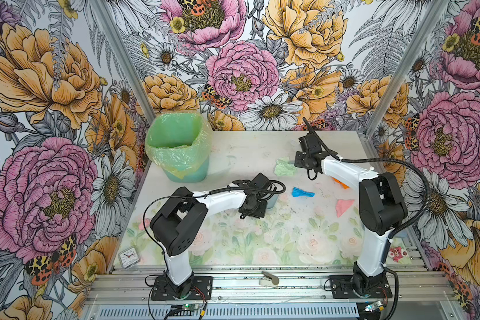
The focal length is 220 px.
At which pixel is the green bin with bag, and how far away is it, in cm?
(176, 142), 106.0 cm
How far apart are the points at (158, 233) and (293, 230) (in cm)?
55.6
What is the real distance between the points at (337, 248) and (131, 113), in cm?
104.5
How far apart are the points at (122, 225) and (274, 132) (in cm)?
85.3
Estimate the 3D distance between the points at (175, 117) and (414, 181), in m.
1.06
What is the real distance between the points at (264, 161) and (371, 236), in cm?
62.2
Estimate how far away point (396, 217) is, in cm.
53.0
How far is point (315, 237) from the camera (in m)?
0.87
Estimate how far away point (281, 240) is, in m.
0.86
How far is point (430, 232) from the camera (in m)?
0.86
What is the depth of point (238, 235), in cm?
87.1
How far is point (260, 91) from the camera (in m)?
1.07
